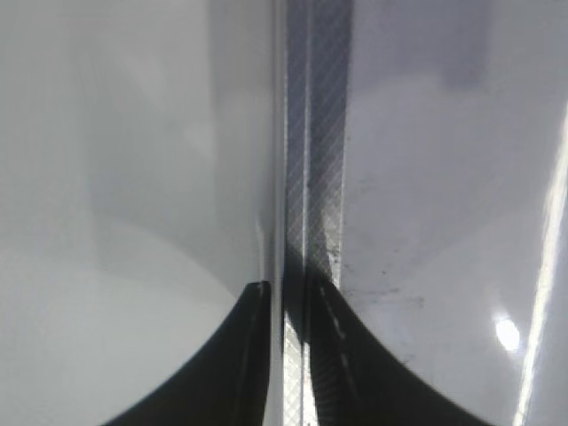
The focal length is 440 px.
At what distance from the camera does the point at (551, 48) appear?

The point at (551, 48) sits about 0.113 metres away.

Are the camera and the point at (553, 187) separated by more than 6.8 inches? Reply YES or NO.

NO

